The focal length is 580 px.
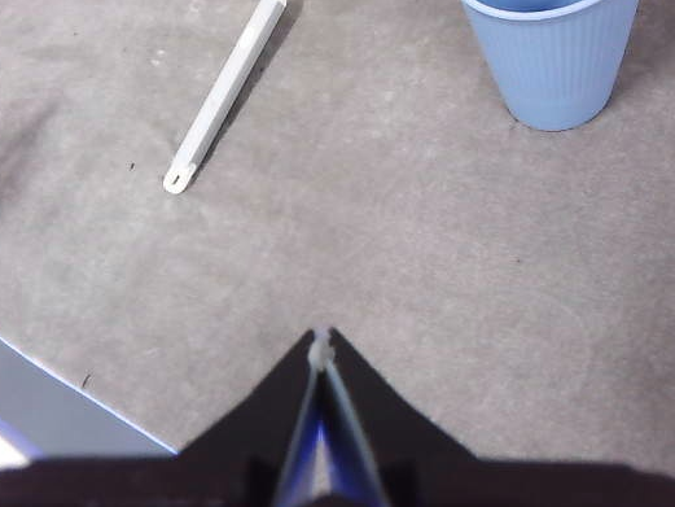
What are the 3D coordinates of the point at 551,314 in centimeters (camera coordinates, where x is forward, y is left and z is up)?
(29.3, -10.5, -3.0)

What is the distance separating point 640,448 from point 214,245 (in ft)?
0.848

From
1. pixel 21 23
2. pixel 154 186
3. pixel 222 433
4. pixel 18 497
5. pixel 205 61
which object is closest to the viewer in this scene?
pixel 18 497

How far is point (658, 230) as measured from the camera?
0.946 ft

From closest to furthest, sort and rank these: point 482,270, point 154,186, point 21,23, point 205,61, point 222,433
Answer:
point 222,433 < point 482,270 < point 154,186 < point 205,61 < point 21,23

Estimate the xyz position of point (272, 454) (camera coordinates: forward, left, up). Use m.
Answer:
(0.080, 0.009, -0.027)

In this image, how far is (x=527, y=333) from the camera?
293 mm

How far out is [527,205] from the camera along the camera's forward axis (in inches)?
12.44

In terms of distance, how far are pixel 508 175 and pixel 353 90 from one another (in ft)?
0.401

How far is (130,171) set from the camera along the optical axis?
1.415 feet

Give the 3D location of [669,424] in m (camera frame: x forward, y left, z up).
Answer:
(0.260, -0.143, -0.074)

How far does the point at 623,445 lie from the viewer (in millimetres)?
263

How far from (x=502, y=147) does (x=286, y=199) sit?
0.441ft

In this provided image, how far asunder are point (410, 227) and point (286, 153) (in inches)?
4.10

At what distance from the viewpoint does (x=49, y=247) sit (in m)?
0.433

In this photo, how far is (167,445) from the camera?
0.341m

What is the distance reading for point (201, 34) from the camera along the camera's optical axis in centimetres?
45.8

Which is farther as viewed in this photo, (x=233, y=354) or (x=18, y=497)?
(x=233, y=354)

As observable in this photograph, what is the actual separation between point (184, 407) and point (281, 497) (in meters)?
0.283

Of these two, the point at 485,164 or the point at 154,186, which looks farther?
the point at 154,186

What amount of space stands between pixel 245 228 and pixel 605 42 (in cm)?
22.7

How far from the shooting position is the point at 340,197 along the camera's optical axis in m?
0.359

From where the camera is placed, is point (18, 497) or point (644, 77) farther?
point (644, 77)
